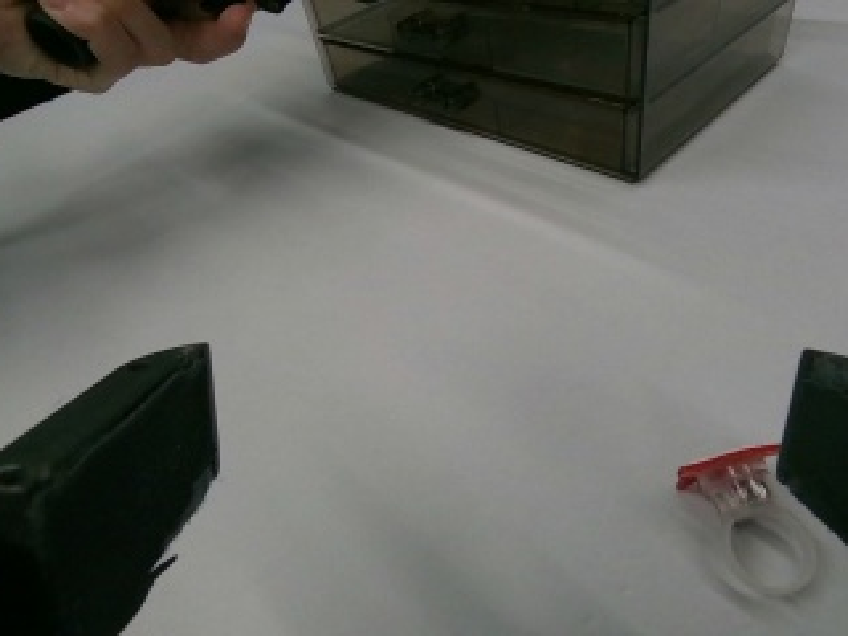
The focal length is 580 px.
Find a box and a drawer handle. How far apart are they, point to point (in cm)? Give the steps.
Box: pixel (589, 80), depth ≈ 23.4 cm
Drawer handle: pixel (449, 94), depth ≈ 30.2 cm
Gap across the image ≈ 6.0 cm
Depth gap = 30.2 - 23.4 = 6.8 cm
Straight-line distance = √(gap across the image² + depth gap²) = √(6.0² + 6.8²) = 9.1 cm
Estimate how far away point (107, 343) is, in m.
0.24
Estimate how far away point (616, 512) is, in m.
0.15
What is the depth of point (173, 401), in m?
0.07
